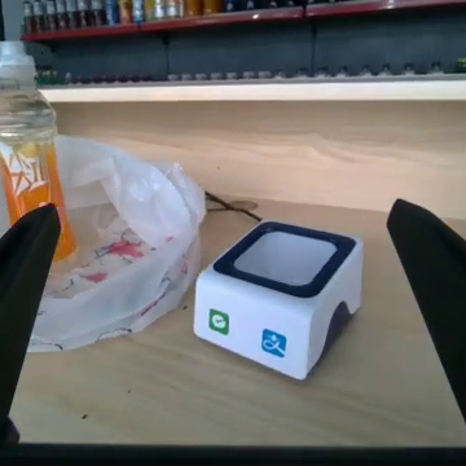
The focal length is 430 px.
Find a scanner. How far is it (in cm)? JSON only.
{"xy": [284, 304], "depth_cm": 28.2}
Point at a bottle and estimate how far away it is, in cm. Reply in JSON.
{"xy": [25, 155], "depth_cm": 41.5}
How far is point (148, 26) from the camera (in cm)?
175.2
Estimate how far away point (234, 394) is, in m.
0.286
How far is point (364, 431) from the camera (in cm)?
25.2
